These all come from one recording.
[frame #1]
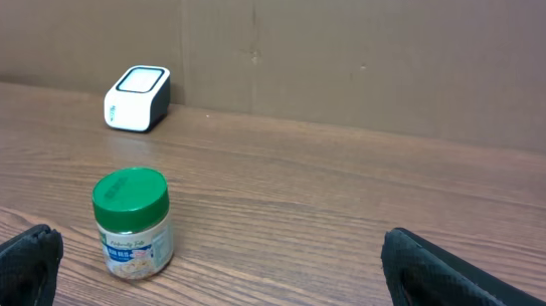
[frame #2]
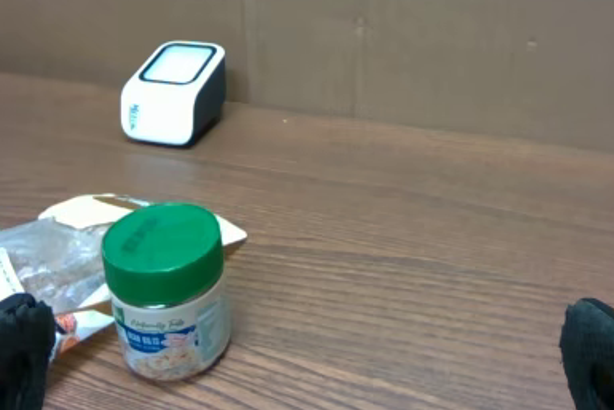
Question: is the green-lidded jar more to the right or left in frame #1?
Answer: Left

